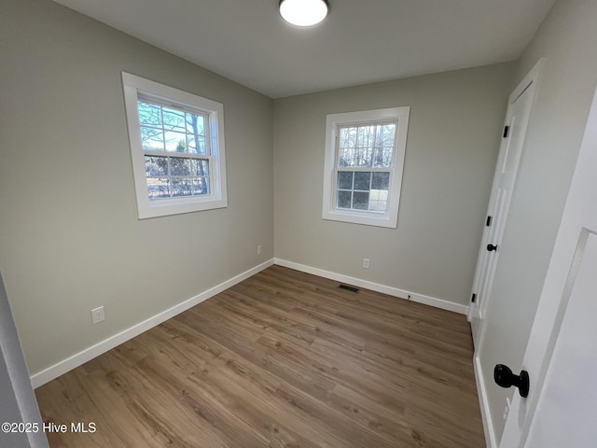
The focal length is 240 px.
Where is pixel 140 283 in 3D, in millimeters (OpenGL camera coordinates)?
(-1411, -529, -2133)

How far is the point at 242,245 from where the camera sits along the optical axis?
3182 millimetres

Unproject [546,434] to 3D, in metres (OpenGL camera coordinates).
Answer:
(0.51, -0.43, -0.49)

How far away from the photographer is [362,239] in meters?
3.02

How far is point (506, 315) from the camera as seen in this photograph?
137 cm

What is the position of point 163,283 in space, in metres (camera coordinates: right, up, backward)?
(-1.31, -0.58, -2.32)

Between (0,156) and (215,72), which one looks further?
(215,72)

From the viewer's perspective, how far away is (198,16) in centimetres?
159

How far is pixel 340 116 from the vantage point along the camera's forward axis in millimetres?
2879

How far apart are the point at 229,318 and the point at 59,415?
1.24 meters

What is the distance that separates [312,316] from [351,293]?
28.0 inches

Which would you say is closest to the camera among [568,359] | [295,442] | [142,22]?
[568,359]

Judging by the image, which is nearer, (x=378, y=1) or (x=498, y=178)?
(x=378, y=1)

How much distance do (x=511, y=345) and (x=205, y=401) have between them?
1.80 meters

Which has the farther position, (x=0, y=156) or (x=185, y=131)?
(x=185, y=131)

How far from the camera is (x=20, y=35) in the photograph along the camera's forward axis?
1.38 meters

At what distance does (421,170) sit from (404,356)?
1811 mm

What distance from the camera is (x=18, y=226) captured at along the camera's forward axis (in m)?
1.47

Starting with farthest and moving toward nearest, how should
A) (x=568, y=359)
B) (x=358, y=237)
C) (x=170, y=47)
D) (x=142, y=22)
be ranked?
(x=358, y=237) > (x=170, y=47) > (x=142, y=22) > (x=568, y=359)

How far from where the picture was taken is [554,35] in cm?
127

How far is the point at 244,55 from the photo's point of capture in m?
2.10

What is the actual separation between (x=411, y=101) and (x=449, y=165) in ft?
2.53

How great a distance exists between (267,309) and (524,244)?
2185 mm
